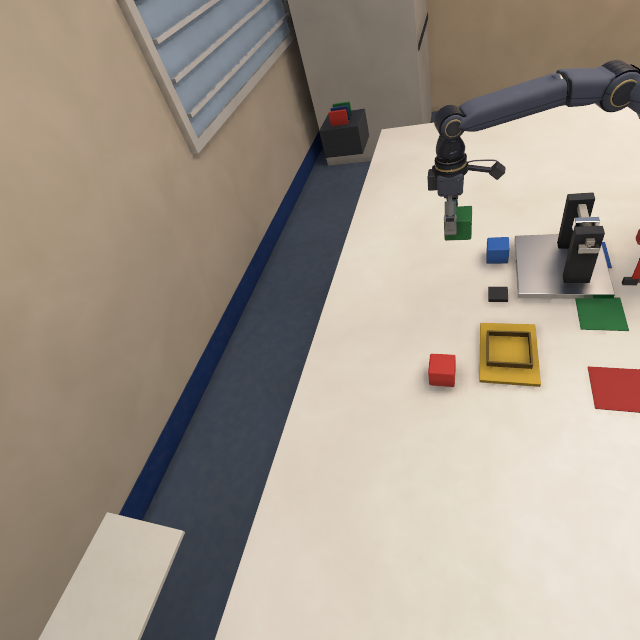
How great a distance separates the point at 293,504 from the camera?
35.63 inches

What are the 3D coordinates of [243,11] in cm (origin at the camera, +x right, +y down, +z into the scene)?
(-44.6, -179.8, 242.0)

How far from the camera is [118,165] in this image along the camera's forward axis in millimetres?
1636

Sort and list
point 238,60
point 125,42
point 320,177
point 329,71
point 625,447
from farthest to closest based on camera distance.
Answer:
point 320,177 → point 329,71 → point 238,60 → point 125,42 → point 625,447

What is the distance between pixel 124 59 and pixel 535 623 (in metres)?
2.13

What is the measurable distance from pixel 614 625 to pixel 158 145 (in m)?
2.09

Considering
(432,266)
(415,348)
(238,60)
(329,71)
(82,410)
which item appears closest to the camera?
(415,348)

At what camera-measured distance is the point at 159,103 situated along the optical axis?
1.84m

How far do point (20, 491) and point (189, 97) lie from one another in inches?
69.82

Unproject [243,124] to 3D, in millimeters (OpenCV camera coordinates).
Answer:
(-461, -1178, 2502)

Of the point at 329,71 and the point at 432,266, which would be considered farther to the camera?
the point at 329,71

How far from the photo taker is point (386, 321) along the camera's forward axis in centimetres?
118.8

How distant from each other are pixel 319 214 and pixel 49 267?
2.00 m

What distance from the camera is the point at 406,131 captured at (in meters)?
1.93

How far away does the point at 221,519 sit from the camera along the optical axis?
1.72 metres

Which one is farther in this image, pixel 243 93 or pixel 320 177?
pixel 320 177

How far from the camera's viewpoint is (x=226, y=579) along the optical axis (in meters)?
1.57

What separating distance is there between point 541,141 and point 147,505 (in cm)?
222.1

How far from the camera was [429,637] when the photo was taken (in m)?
0.70

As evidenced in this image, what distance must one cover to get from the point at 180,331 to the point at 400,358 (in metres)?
1.28

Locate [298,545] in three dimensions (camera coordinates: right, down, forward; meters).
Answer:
(-0.044, 0.460, 0.847)

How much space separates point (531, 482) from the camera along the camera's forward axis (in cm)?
82.0
